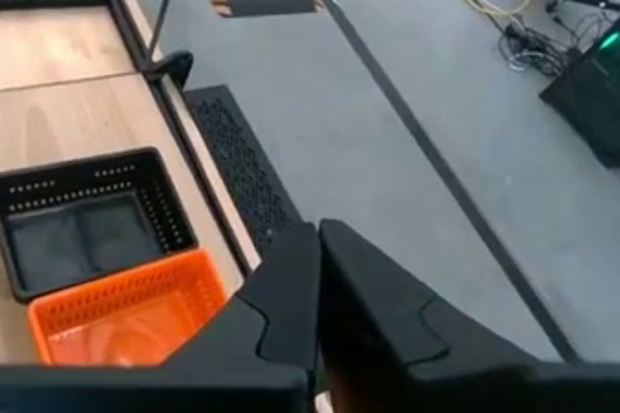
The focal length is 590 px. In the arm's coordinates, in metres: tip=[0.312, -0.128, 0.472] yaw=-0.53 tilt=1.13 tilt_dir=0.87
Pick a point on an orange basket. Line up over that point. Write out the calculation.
Orange basket: pixel (116, 322)
Spot straight below the gripper: below the image
Error right in the image ≈ 0.003 m
Error up in the image ≈ 0.169 m
Image right, in the arm's axes = (cos(yaw), sin(yaw)) = (cos(-0.53), sin(-0.53)) = (0.863, -0.506)
Image up, in the arm's axes = (-sin(yaw), cos(yaw)) = (0.506, 0.863)
Move = error right × image right + error up × image up = 0.003 × (0.863, -0.506) + 0.169 × (0.506, 0.863) = (0.088, 0.144) m
Target = tip + move = (0.312, -0.128) + (0.088, 0.144) = (0.400, 0.016) m
Length of the move = √(0.088² + 0.144²) = 0.169 m
Already lined up (within 0.02 m)? 0.169 ≥ 0.02, so no
